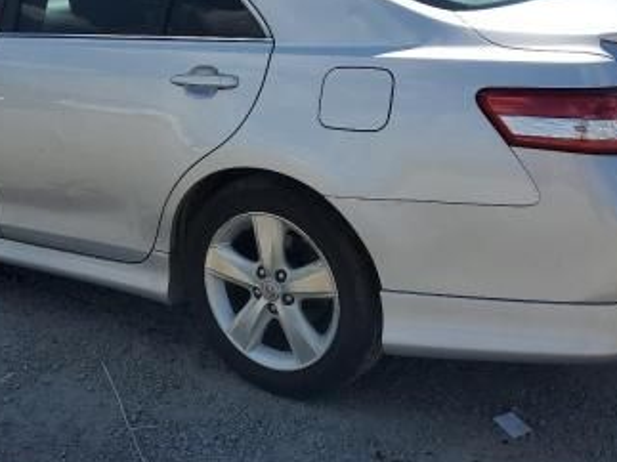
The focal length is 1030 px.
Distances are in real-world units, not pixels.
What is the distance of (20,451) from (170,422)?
48 centimetres

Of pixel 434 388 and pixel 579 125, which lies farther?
pixel 434 388

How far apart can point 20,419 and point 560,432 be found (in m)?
1.72

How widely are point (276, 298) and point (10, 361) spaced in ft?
3.59

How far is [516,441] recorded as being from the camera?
3.24m

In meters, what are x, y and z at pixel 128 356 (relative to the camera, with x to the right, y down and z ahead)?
(-0.66, 0.46, 3.79)

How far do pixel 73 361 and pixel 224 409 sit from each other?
2.24 feet

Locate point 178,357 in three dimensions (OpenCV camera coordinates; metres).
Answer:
(-0.47, 0.46, 3.77)

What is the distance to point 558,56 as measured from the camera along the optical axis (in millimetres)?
2812

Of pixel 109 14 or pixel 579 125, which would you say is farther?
pixel 109 14

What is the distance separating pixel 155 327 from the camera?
13.2 ft

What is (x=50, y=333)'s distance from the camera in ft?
13.1

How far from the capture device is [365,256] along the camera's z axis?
3.12 m

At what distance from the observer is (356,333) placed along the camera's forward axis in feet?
10.5

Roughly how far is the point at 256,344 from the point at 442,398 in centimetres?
64

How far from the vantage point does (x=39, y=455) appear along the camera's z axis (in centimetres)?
317

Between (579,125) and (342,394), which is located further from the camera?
(342,394)

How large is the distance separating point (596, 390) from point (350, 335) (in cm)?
91

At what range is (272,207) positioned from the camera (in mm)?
3203

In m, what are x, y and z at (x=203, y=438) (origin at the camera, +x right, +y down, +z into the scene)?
(-0.33, 0.64, 3.25)

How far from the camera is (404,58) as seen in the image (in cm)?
294
